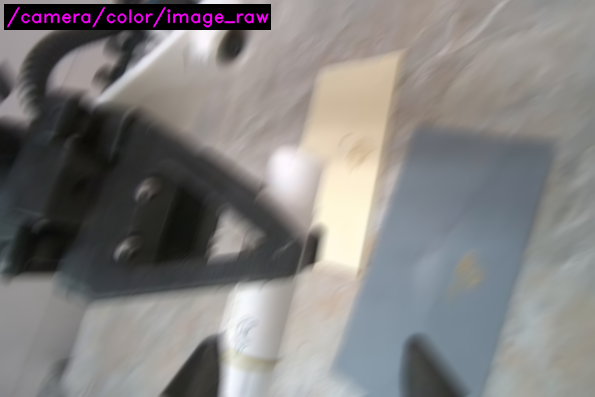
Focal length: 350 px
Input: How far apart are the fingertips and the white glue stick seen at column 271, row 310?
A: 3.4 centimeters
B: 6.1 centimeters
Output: A
